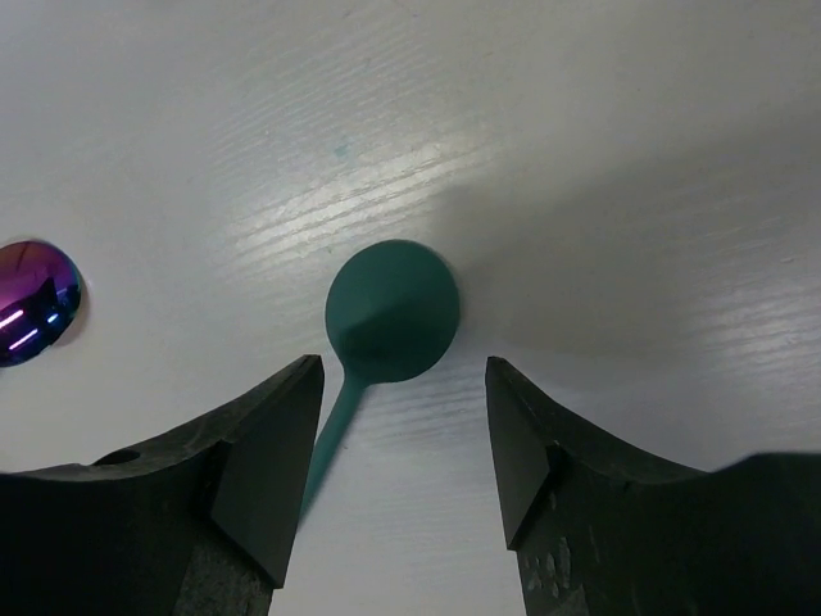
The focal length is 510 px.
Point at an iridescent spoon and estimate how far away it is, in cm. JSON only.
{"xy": [41, 294], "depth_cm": 18.9}
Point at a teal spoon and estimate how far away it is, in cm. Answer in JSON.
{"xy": [391, 308], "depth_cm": 15.7}
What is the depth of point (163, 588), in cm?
6.5
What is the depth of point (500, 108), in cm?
13.9
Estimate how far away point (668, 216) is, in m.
0.137
